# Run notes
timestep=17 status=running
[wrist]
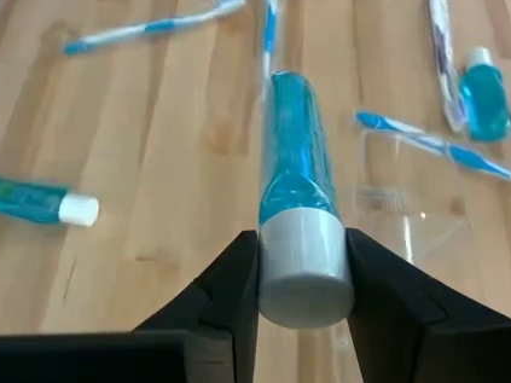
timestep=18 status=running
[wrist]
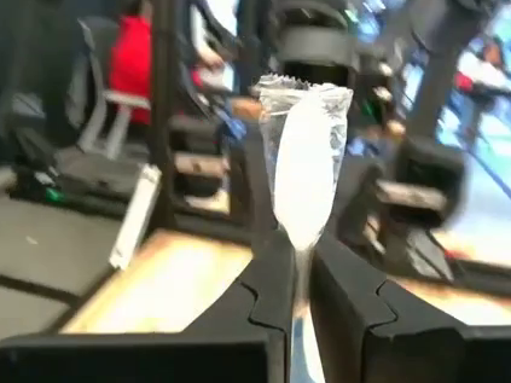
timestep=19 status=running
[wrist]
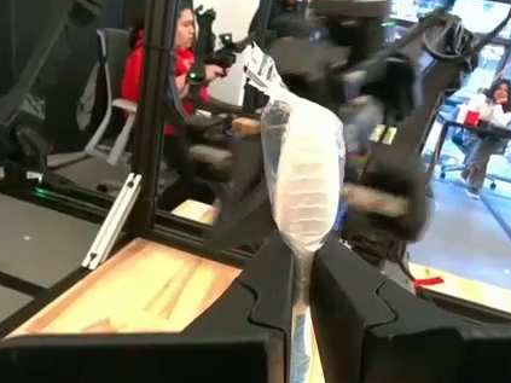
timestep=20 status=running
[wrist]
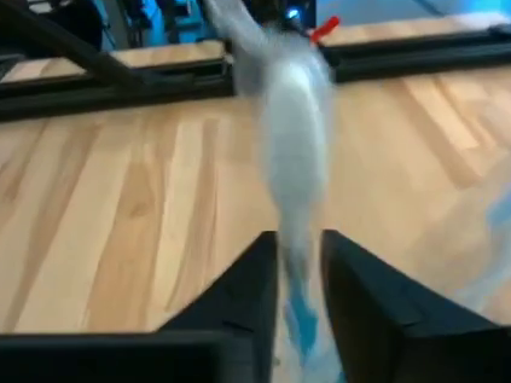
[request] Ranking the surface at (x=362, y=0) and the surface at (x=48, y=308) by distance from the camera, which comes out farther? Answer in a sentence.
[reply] Depth comparison of the surface at (x=362, y=0) and the surface at (x=48, y=308): the farther is the surface at (x=362, y=0).
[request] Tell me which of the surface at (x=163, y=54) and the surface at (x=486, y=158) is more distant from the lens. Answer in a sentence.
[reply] Out of the surface at (x=163, y=54) and the surface at (x=486, y=158), the one further from the camera is the surface at (x=163, y=54).
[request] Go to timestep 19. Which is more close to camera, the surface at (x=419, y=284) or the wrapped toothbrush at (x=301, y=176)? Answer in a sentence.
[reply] Between the surface at (x=419, y=284) and the wrapped toothbrush at (x=301, y=176), the lens is nearest to the wrapped toothbrush at (x=301, y=176).
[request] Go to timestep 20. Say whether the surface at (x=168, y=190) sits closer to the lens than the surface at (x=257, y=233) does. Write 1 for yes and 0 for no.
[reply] 0
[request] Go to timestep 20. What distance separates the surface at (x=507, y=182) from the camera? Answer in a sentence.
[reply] The photo places the surface at (x=507, y=182) at a depth of 0.312 m.
